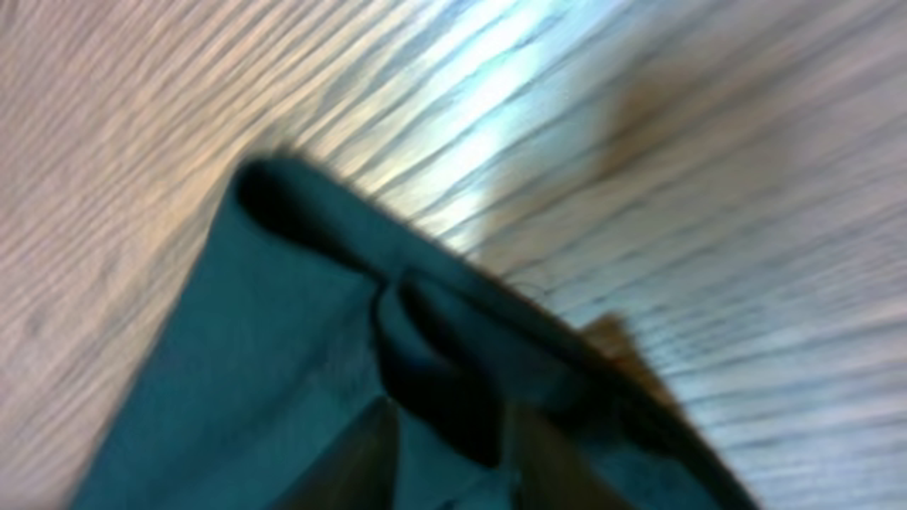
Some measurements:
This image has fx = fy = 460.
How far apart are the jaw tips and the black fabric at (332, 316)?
69mm.
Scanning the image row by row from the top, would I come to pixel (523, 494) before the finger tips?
No.
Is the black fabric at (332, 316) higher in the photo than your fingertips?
Yes.
